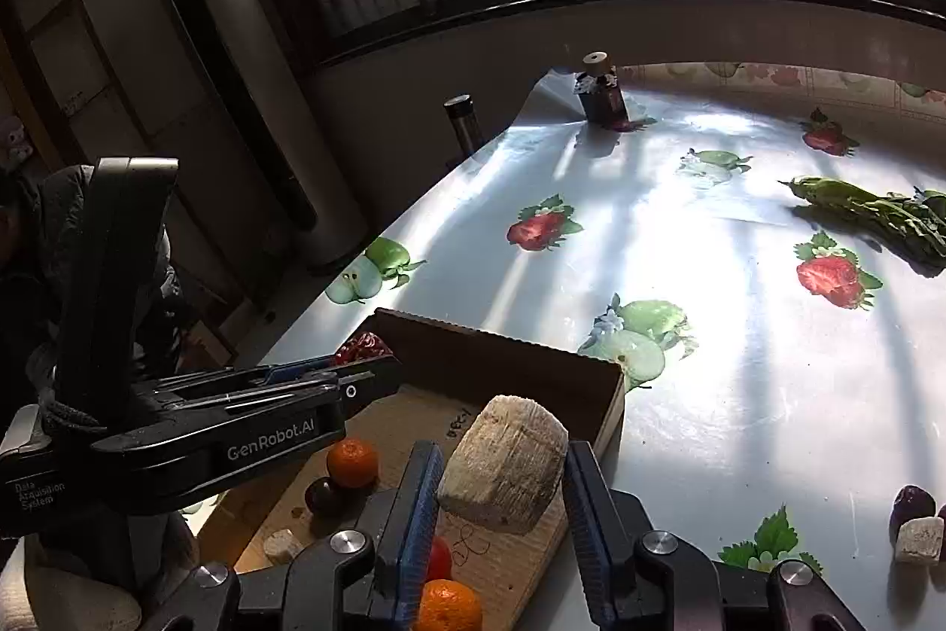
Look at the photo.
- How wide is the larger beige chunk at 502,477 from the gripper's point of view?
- 2.7 cm
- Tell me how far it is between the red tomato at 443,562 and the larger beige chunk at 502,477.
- 14.1 cm
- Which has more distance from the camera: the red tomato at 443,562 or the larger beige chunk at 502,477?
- the red tomato
